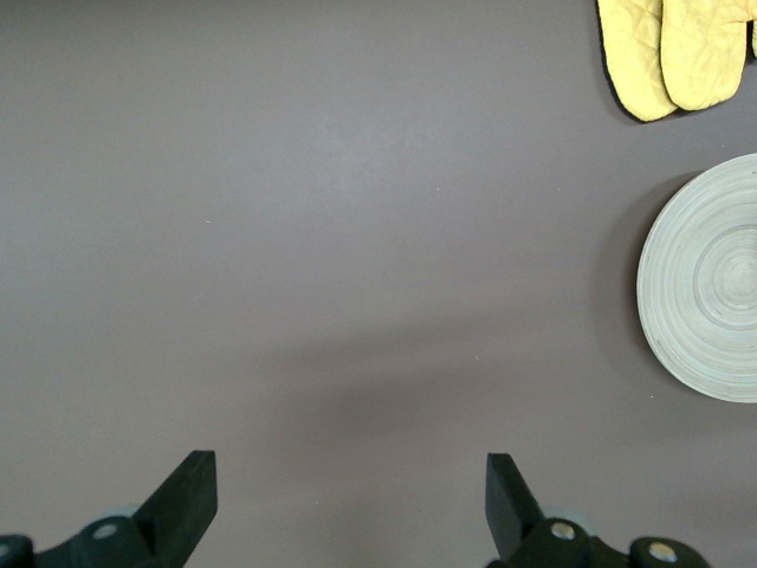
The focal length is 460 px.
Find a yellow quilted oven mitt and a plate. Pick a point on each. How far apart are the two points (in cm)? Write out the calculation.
Yellow quilted oven mitt: pixel (629, 20), depth ≈ 52.2 cm
Plate: pixel (698, 266), depth ≈ 55.2 cm
Gap across the image ≈ 29.8 cm
Depth gap = 55.2 − 52.2 = 3.0 cm
Distance = √(gap across the image² + depth gap²) = √(29.8² + 3.0²) = 30.0 cm
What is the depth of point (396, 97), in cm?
53.4
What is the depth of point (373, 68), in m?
0.530
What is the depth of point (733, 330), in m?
0.566
